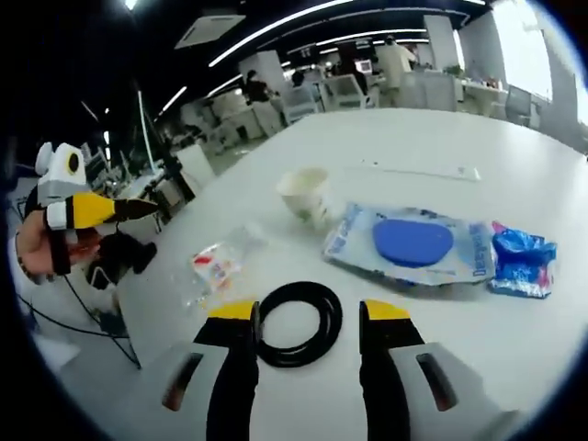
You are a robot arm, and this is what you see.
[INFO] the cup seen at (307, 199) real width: 5.8 centimeters.
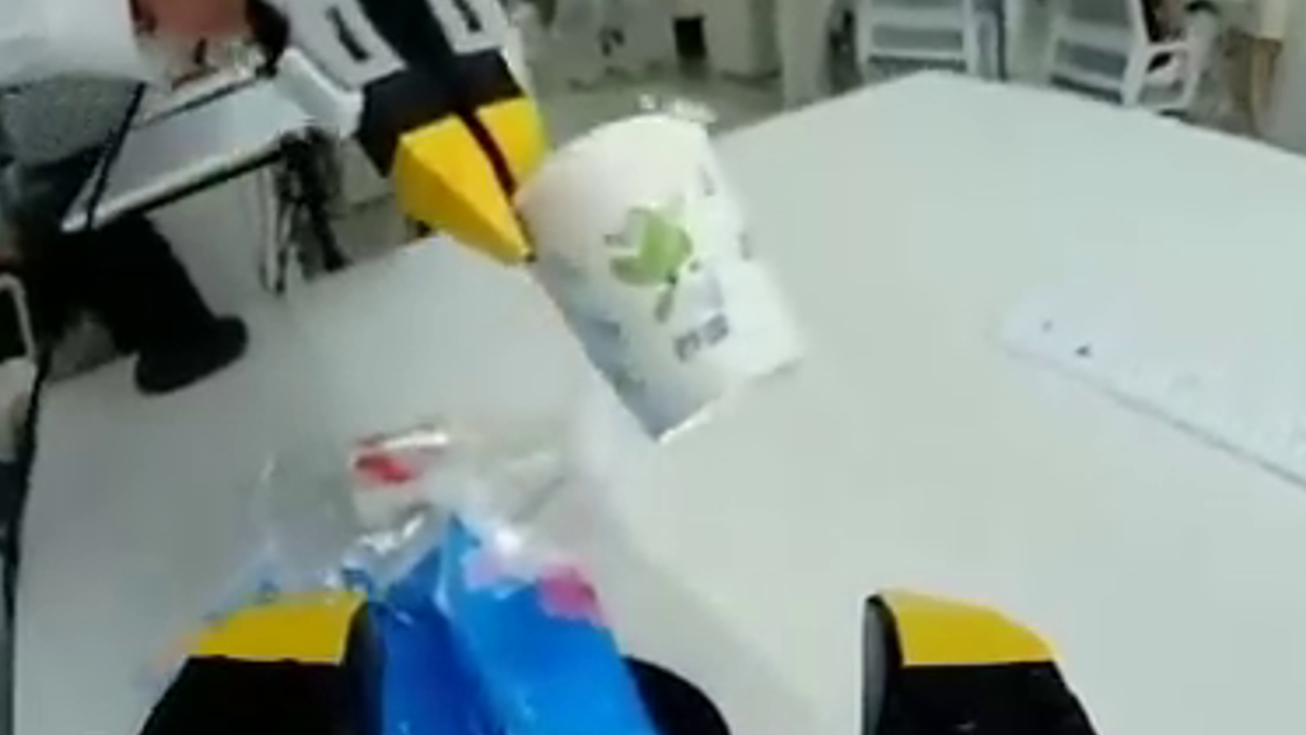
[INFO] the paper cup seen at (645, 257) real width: 5.7 centimeters.
